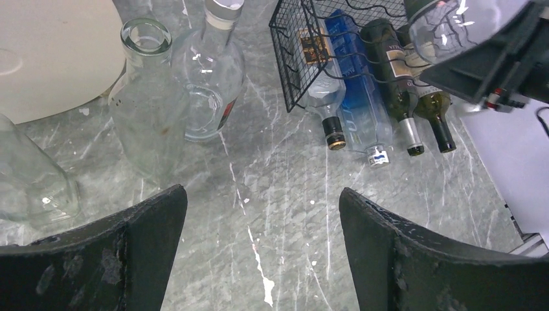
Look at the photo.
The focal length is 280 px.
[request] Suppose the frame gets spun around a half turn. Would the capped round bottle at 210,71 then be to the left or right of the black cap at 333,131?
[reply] right
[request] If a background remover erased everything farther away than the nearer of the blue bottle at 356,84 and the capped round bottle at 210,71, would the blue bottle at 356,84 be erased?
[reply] yes
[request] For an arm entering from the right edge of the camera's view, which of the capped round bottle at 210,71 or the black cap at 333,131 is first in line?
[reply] the black cap
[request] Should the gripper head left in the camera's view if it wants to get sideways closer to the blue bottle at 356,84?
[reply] no
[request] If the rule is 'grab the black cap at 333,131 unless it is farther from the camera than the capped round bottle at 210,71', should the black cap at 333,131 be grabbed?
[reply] no
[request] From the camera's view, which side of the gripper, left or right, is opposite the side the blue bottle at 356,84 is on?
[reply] left
